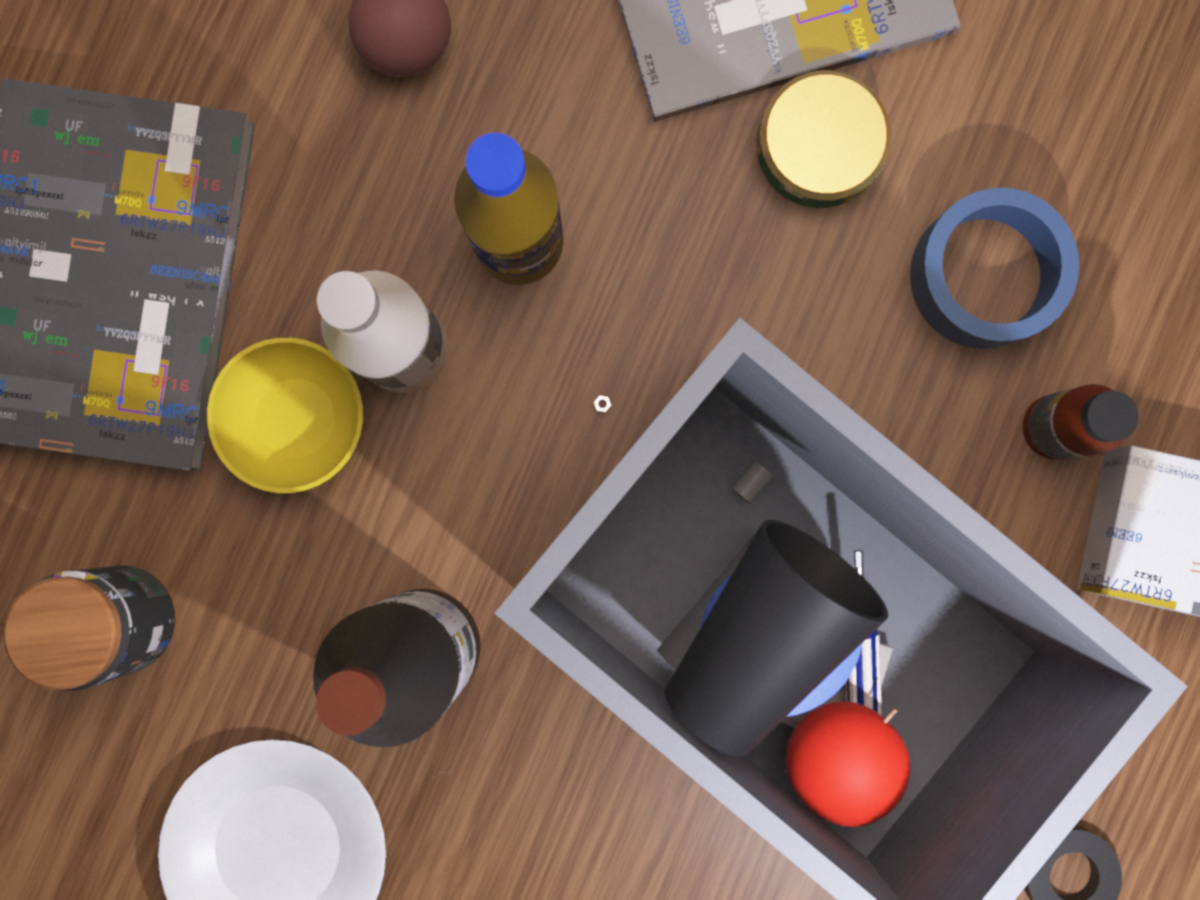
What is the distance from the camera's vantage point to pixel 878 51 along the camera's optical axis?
1.016m

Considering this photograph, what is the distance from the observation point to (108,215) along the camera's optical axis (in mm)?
997

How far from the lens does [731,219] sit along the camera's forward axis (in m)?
1.025

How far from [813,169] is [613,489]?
0.308 meters

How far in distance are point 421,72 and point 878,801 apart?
54.4 centimetres

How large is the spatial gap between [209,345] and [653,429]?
13.63 inches

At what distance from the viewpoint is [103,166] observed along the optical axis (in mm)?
998

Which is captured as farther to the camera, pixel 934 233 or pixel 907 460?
pixel 934 233

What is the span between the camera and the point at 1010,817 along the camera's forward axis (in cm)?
83.7

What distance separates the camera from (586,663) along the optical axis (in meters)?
0.794

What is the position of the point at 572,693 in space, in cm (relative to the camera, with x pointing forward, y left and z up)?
(101.2, 1.8, -16.1)

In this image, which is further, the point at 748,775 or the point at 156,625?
the point at 156,625

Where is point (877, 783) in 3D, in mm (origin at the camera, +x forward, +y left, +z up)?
(902, -163, -196)

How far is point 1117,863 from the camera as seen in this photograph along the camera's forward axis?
3.245 feet

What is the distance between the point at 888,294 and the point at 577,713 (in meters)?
0.346

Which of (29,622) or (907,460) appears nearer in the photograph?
(907,460)

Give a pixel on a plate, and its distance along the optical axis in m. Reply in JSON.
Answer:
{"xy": [272, 829], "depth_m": 1.005}

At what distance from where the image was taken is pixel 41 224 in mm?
997
